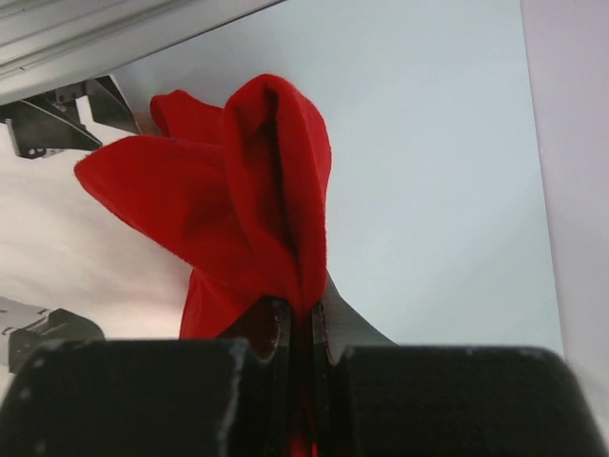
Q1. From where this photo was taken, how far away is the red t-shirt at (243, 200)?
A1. 11.6 centimeters

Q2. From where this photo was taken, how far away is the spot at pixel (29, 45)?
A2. 26.8 centimeters

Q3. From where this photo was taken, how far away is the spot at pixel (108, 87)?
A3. 24.4 centimeters

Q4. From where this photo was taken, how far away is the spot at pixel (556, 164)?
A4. 52.8 centimeters

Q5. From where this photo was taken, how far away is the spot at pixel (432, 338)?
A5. 51.8 centimeters

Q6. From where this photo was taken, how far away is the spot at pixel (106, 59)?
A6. 28.0 centimeters

